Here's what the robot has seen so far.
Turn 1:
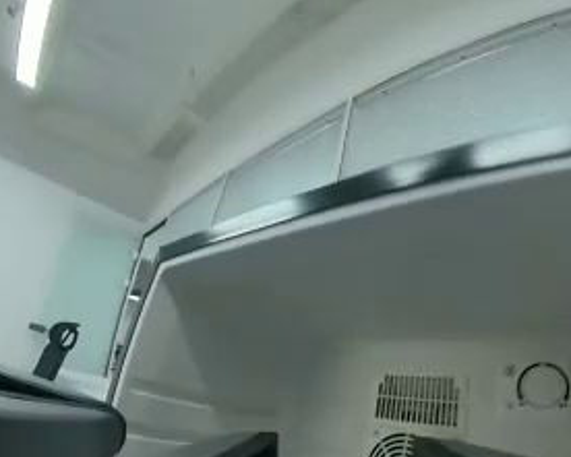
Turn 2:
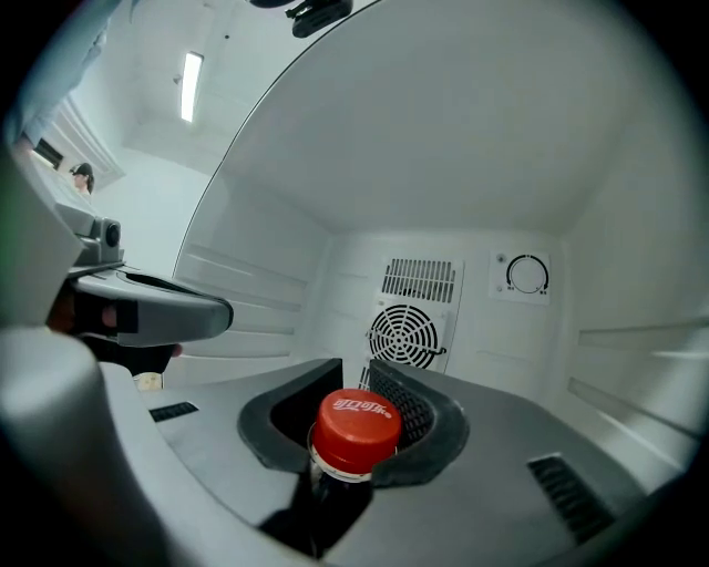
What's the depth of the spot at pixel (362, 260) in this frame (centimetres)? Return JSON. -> {"estimate_cm": 25.0}
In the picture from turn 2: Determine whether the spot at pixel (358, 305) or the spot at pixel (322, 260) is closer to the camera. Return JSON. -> {"estimate": "spot at pixel (358, 305)"}
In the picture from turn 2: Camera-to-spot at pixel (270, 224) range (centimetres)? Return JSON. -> {"estimate_cm": 20.8}
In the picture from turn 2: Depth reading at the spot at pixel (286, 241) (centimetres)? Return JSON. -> {"estimate_cm": 23.1}
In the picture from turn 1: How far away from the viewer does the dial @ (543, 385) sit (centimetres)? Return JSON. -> {"estimate_cm": 19.2}
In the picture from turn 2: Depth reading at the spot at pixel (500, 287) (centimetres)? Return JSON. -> {"estimate_cm": 14.3}
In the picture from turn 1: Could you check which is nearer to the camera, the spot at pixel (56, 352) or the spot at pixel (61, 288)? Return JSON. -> {"estimate": "spot at pixel (56, 352)"}
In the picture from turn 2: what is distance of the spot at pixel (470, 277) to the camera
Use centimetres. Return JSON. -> {"estimate_cm": 16.3}
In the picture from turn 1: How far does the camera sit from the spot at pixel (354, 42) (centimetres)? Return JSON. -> {"estimate_cm": 177.9}
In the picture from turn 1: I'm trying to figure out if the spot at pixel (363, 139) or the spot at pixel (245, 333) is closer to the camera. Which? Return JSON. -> {"estimate": "spot at pixel (245, 333)"}
